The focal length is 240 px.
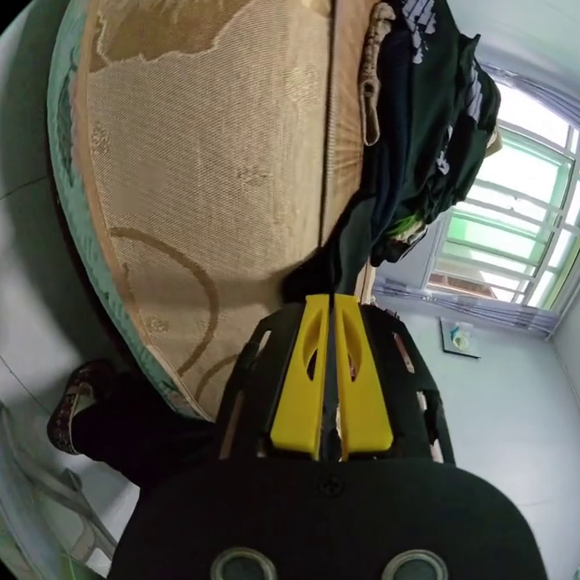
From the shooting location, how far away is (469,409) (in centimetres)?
193.2

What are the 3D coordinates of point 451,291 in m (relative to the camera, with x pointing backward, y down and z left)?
(-3.149, -0.004, -2.509)

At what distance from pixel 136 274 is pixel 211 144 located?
0.15m

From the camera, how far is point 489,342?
2.63 meters

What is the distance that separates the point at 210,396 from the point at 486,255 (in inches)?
151.24

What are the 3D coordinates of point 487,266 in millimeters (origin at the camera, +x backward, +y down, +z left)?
(-2754, -392, -2937)

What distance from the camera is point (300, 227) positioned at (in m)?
0.23

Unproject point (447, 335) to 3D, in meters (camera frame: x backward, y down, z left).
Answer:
(-2.826, 0.641, -2.222)

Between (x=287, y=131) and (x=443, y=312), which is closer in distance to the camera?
(x=287, y=131)

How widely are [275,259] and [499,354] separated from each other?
3.81m

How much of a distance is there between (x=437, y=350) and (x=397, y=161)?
118.14 inches

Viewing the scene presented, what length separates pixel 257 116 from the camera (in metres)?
0.16

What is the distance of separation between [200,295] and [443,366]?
10.284ft

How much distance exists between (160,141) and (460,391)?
10.329 ft

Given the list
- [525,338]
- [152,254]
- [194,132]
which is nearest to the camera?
[194,132]

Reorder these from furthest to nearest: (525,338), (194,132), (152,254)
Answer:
(525,338) > (152,254) > (194,132)

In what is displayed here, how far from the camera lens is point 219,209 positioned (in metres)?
0.19

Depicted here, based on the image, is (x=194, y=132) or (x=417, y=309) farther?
(x=417, y=309)

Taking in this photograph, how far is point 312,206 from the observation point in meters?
0.23

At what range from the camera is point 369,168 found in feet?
1.57

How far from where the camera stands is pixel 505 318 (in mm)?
2757

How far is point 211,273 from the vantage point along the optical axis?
0.23 meters

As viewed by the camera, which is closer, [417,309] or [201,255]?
[201,255]
